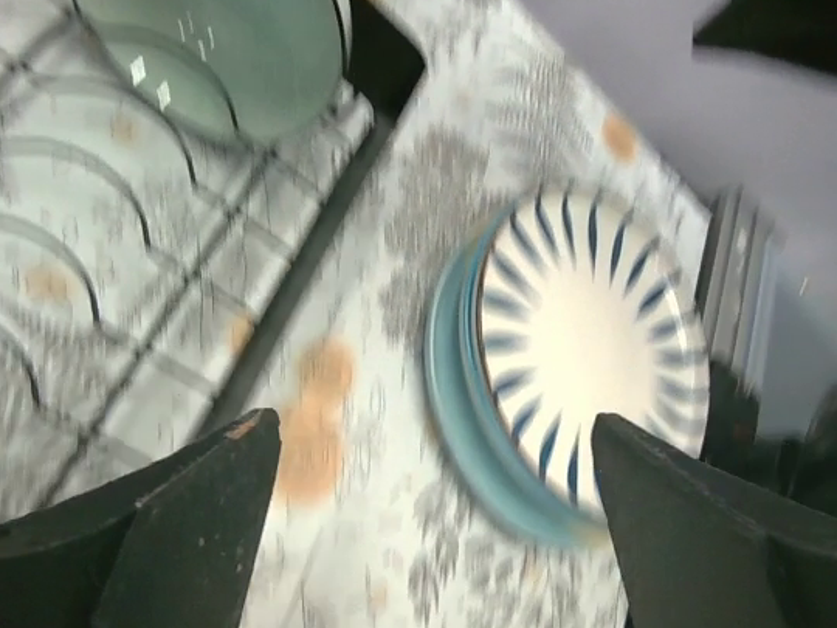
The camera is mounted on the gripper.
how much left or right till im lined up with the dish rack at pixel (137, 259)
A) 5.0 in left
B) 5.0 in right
A
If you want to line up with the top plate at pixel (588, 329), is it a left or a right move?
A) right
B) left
A
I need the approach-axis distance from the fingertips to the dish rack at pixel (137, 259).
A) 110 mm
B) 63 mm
A
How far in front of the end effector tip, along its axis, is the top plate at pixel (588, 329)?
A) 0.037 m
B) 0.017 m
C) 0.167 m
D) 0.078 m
C
